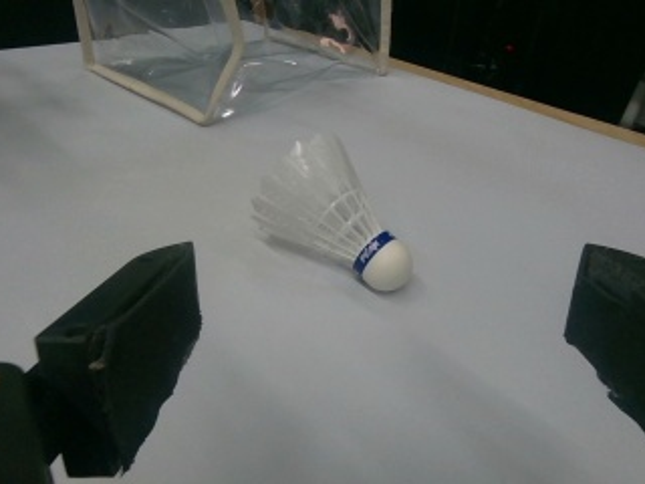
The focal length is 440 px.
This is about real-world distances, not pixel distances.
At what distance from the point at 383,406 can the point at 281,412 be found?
0.039m

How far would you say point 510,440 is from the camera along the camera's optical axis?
0.156 metres

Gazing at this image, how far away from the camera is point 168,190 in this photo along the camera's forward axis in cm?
28.3

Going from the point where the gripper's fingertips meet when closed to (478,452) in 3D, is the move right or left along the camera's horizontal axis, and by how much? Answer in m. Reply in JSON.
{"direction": "right", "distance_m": 0.042}

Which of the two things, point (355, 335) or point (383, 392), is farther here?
point (355, 335)

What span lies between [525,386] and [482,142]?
24.1cm

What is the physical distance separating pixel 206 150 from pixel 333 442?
0.240m

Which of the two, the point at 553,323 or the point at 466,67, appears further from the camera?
the point at 466,67

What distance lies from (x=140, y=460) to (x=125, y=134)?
0.880 feet

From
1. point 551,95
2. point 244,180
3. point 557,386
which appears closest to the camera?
point 557,386

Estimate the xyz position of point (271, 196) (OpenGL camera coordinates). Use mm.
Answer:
(-26, 23, -224)

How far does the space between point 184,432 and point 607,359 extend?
0.135 metres

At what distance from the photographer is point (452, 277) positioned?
0.740 feet

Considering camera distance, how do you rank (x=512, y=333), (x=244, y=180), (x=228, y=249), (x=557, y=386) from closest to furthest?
(x=557, y=386), (x=512, y=333), (x=228, y=249), (x=244, y=180)

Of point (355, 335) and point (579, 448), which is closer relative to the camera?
point (579, 448)

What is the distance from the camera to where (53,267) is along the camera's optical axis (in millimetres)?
224

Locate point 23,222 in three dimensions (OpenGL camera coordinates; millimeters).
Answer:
(-169, 11, -252)

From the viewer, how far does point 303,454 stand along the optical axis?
0.151 meters

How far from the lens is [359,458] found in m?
0.150

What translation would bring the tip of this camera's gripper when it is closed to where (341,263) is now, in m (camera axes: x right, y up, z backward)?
(-0.003, -0.005, -0.119)

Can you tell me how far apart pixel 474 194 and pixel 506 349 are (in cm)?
13.4

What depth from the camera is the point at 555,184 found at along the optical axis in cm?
31.0

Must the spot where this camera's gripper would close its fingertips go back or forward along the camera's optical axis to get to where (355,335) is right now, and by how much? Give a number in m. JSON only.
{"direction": "forward", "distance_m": 0.081}

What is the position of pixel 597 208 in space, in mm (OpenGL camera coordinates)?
(185, 22, -286)

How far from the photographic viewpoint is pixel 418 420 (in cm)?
16.2

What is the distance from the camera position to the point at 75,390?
0.056 meters

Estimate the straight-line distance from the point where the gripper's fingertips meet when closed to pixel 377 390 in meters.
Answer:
0.079
